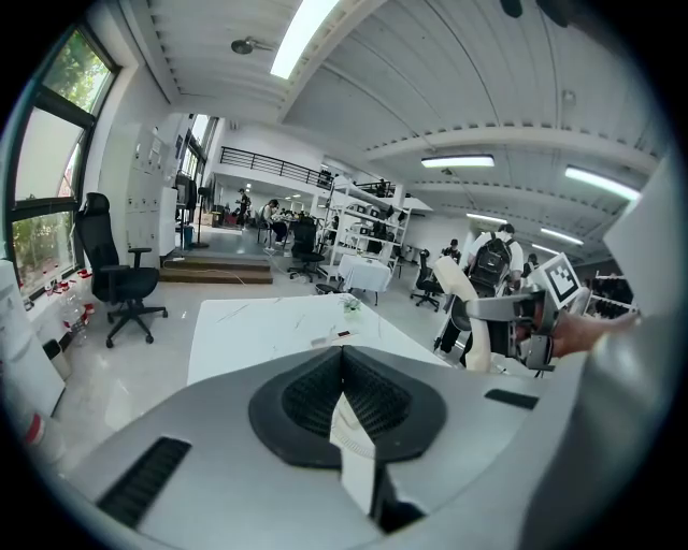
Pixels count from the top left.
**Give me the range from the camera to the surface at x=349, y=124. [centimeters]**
Depth: 222 cm.

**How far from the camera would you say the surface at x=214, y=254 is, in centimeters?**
Around 244 cm.

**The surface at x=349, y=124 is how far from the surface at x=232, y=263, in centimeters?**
My estimate is 308 cm.

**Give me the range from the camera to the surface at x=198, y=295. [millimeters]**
That's 1609 mm.

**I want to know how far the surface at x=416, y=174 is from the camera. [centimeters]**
Its depth is about 357 cm.

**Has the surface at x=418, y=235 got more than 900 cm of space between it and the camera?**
no

